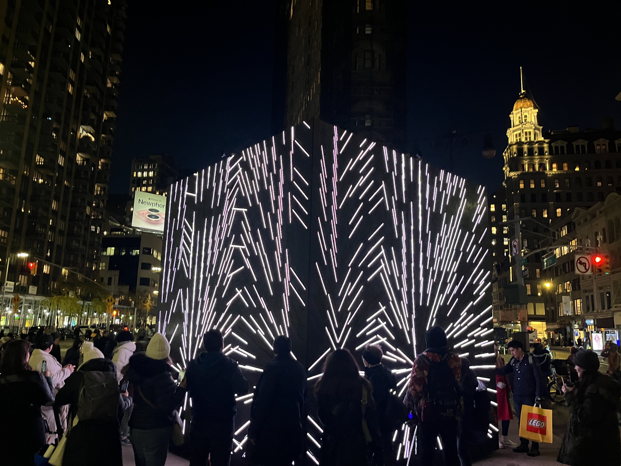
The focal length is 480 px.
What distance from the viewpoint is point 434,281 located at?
808cm

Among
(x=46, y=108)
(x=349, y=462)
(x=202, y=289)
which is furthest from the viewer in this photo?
(x=46, y=108)

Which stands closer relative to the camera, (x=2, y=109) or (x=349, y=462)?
(x=349, y=462)

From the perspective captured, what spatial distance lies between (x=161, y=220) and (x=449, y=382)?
110 ft

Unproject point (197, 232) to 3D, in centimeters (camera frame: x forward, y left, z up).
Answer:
(879, 207, 0)

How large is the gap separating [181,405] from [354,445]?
1.79 meters

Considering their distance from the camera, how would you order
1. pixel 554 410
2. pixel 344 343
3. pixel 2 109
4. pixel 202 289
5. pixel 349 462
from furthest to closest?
pixel 2 109
pixel 554 410
pixel 202 289
pixel 344 343
pixel 349 462

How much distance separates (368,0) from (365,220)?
1534 cm

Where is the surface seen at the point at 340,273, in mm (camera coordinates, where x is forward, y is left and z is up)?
(6871, -428, -573)

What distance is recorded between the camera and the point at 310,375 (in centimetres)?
648

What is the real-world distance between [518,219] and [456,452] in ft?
57.1

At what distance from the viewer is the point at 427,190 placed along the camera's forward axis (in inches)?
329

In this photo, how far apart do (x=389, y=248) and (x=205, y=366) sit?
12.0 feet

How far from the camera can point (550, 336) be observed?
63.3m

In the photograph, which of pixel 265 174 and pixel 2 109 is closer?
pixel 265 174

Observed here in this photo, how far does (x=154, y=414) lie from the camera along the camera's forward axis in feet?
14.9

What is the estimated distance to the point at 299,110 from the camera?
21719 mm

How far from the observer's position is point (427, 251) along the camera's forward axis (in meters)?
8.06

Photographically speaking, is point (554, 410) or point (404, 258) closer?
point (404, 258)

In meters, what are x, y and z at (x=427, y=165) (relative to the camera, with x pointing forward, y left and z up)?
(8.52, -2.08, 1.20)

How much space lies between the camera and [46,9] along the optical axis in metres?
59.4

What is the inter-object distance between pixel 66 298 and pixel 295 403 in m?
53.9

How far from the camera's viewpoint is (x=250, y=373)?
6988mm
